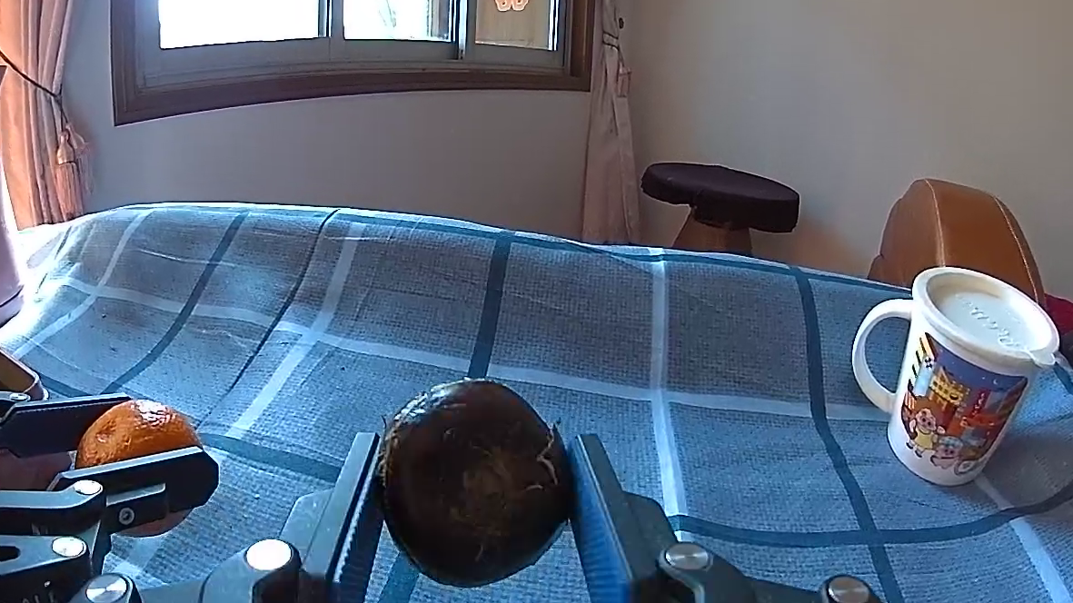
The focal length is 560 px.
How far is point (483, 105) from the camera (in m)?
1.80
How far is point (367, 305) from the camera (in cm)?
35.4
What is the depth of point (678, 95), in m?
2.24
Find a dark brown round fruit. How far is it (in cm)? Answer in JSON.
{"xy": [475, 486], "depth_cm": 10.1}
